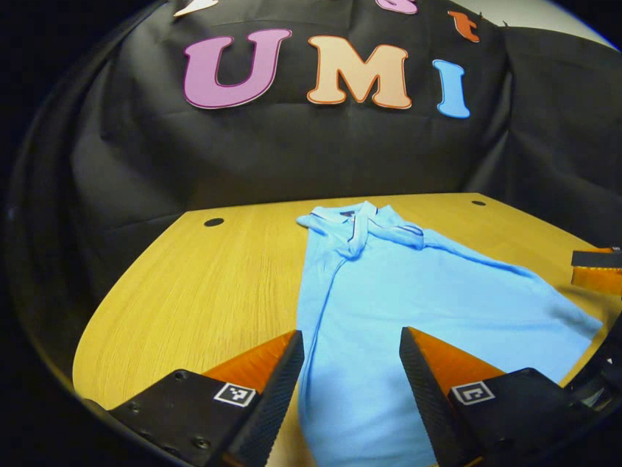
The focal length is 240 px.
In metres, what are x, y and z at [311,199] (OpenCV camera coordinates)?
(0.001, -0.118, 0.710)

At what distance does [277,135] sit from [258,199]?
21.7cm

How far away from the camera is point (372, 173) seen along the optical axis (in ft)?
2.267

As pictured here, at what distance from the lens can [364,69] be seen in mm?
522

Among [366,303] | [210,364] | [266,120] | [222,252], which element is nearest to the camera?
[210,364]

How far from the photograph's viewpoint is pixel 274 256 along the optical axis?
0.395m

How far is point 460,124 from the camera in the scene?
0.620 m

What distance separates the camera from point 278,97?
1.800ft

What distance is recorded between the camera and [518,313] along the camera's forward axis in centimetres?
19.0

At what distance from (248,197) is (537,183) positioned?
1.083 m

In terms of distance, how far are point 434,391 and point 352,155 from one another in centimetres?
68.3

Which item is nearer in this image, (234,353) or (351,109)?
(234,353)

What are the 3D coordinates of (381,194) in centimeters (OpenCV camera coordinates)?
(22.7, -14.5, 73.2)

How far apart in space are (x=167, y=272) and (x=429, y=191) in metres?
0.811

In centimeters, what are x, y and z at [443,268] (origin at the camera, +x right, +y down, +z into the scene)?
(20.2, 6.2, 31.8)

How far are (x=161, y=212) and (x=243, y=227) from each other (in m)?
0.360

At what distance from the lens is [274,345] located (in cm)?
11.9

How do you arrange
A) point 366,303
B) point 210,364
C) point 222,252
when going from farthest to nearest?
point 222,252 → point 366,303 → point 210,364

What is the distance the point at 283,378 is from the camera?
9.2 centimetres

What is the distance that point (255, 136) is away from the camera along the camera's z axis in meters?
0.596

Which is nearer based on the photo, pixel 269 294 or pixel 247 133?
pixel 269 294

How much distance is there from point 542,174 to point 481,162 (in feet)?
0.932

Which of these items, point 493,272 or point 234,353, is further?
point 493,272
